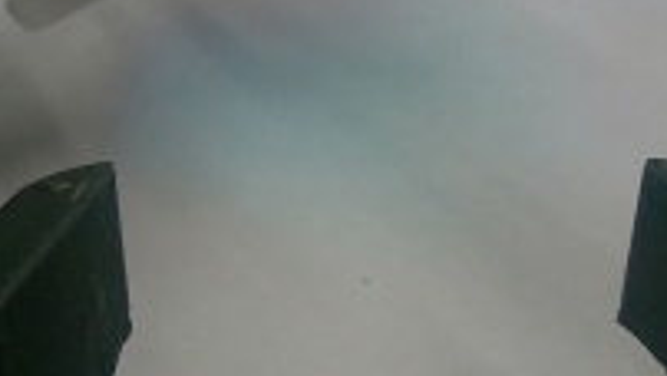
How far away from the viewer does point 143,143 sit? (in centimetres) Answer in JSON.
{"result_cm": 26.6}
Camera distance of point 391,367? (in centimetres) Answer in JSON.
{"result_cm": 18.8}
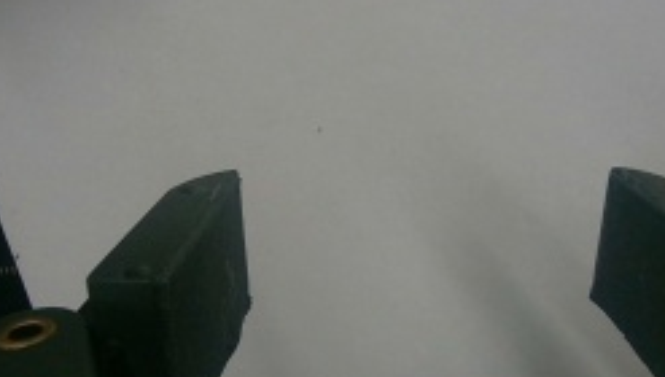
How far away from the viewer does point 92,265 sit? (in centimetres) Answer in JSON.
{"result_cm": 20.4}
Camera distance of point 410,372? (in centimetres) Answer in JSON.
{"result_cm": 14.9}
